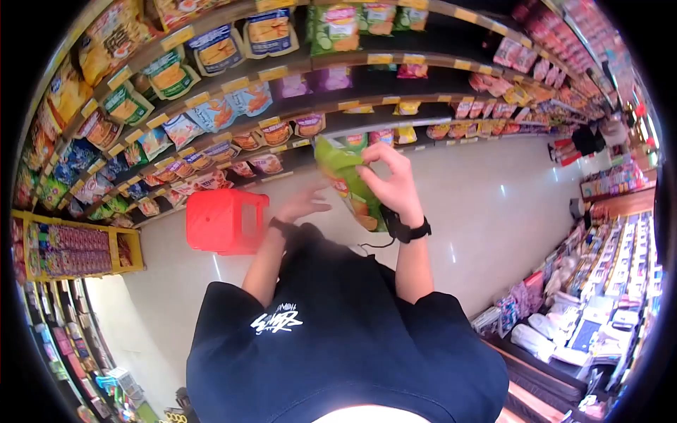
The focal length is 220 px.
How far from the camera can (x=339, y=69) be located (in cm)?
67.9

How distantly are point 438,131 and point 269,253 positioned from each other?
1.38 meters

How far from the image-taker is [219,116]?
65.8 centimetres

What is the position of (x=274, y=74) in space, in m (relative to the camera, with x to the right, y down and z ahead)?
(-0.196, -0.411, 0.510)

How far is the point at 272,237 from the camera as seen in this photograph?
449 millimetres

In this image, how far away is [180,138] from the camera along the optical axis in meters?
0.64

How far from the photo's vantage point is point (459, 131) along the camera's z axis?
1359 millimetres

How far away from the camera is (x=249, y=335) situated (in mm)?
215

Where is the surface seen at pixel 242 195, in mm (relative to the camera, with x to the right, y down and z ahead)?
(-491, -97, 991)

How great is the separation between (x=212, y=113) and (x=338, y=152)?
1.931 feet

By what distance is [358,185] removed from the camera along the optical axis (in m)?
0.36

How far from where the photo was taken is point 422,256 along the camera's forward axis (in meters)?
0.36

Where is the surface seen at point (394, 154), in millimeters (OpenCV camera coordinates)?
(77, -89, 302)

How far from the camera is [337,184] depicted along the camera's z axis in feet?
1.31

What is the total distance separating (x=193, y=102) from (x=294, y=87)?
0.38 metres

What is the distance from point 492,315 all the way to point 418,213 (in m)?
1.52

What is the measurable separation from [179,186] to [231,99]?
2.248 feet
